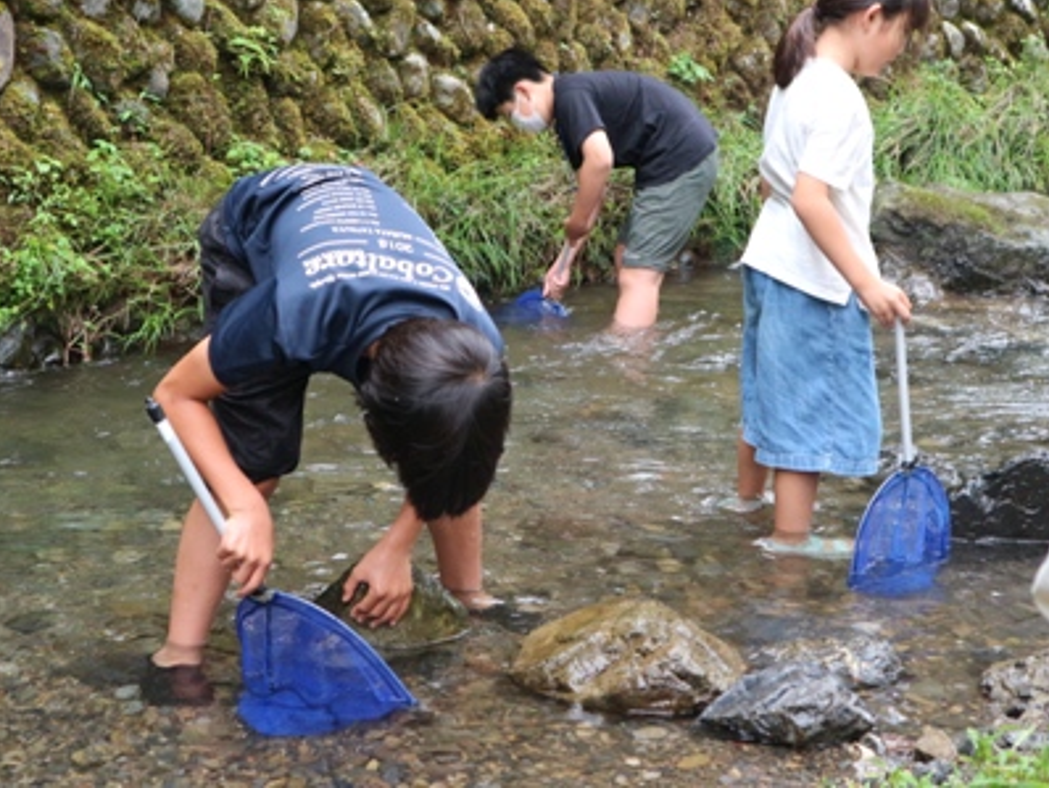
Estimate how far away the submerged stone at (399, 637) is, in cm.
327.1
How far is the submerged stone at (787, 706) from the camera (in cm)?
284.6
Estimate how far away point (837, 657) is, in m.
3.164
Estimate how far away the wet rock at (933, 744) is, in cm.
277.3
